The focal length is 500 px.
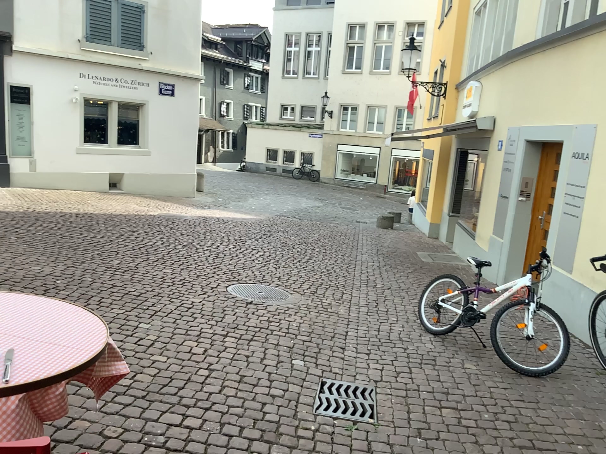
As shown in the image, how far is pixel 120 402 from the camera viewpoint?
2.78 metres

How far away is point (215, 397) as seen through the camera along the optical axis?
3.00 meters

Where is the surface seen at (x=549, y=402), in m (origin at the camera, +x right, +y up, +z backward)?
(1.70, -1.19, -3.42)

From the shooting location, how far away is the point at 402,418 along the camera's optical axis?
304 cm

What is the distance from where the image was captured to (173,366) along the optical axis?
3.35 meters

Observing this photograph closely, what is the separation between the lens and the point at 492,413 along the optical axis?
3.17 m

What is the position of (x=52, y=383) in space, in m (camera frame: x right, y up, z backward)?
(-0.68, -0.43, -1.40)

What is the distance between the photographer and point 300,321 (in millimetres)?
4699

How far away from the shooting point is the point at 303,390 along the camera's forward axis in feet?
10.8

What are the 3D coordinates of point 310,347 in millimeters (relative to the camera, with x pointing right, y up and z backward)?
(98, -979, -4098)

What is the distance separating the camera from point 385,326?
488 cm

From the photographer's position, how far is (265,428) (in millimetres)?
2730

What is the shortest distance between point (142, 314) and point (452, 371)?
2556mm

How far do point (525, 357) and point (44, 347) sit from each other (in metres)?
3.76

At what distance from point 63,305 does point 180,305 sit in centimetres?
285
